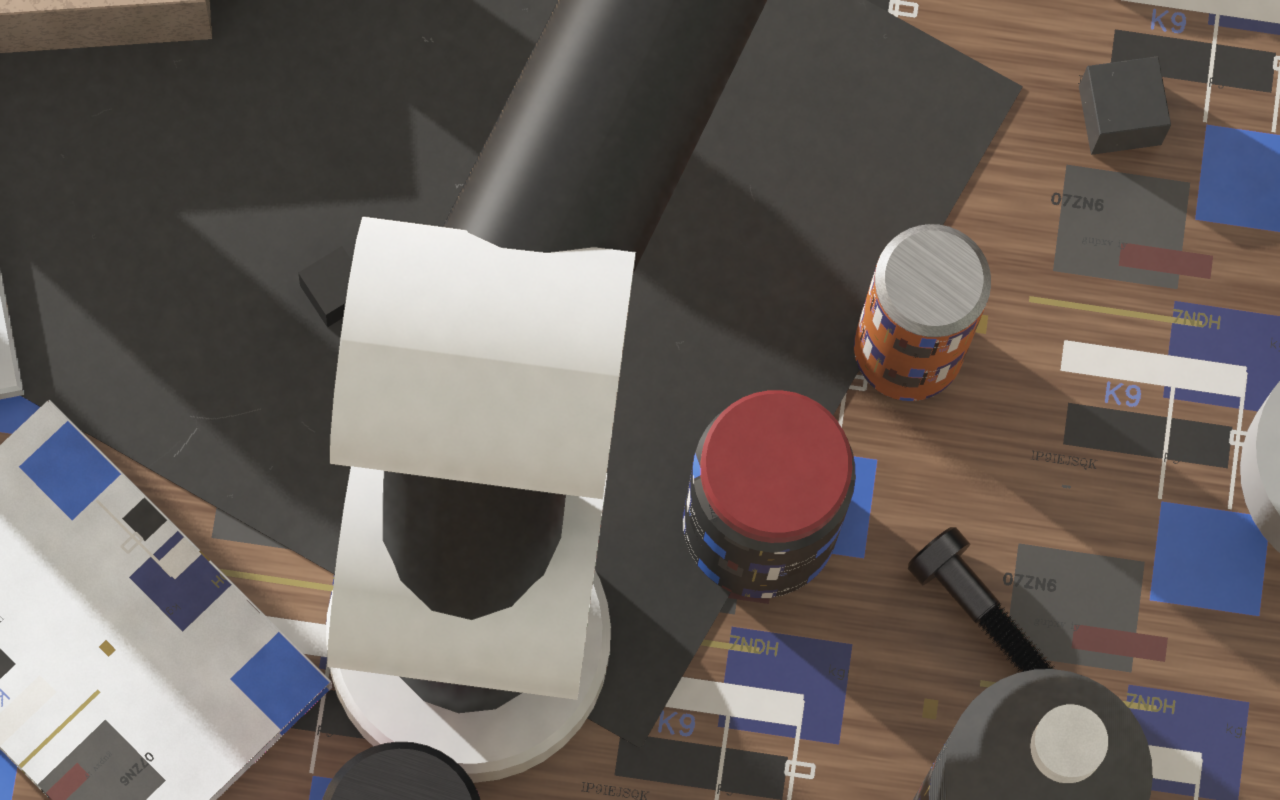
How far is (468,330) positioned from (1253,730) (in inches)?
22.43

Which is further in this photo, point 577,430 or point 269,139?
point 269,139

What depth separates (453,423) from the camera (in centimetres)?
190.4

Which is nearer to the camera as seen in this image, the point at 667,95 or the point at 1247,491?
the point at 667,95

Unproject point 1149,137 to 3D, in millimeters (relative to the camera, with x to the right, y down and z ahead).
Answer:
(246, -127, 2350)

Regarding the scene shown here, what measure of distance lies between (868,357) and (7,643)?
16.76 inches

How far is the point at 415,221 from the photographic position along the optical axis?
7.691ft

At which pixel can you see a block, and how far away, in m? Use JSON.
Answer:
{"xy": [1124, 105], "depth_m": 2.335}

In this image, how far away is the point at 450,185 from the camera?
2349 millimetres

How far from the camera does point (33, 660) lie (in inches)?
89.40

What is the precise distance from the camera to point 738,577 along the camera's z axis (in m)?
2.26

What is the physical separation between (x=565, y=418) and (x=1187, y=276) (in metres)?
0.54

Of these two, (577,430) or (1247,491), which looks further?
(1247,491)

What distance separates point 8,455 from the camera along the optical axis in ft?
7.52

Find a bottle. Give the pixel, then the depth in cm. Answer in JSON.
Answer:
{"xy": [1043, 744], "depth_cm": 198.1}

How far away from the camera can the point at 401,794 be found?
217.0cm

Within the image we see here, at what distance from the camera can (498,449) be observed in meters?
1.91

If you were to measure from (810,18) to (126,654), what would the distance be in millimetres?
456

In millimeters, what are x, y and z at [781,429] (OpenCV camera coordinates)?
(64, 13, 2189)
